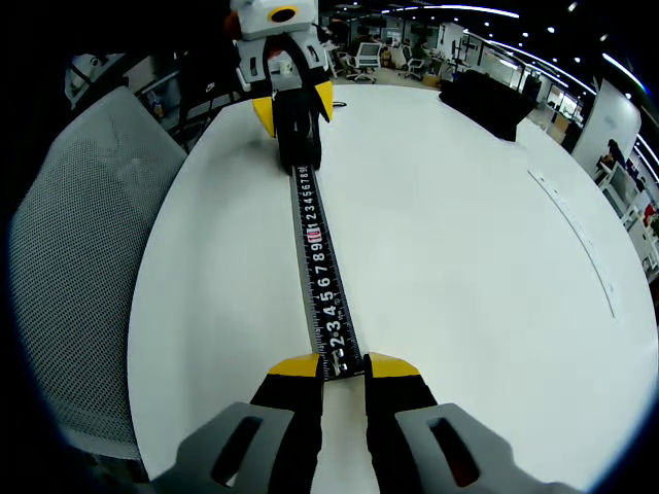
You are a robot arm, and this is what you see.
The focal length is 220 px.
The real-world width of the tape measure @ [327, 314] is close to twenty-seven millimetres.
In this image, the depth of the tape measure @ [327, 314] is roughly one hundred thirty-four millimetres.
